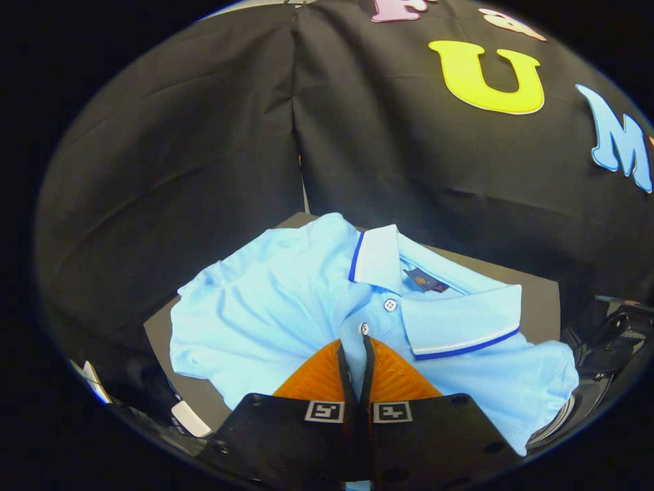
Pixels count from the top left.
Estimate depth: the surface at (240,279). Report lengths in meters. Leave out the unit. 0.225
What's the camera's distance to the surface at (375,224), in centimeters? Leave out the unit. 74.9
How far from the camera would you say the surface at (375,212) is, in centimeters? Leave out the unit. 72.4
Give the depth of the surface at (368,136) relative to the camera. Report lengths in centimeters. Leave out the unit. 57.7
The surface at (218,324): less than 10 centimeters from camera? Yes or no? No.
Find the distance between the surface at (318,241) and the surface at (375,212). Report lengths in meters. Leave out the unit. 0.523
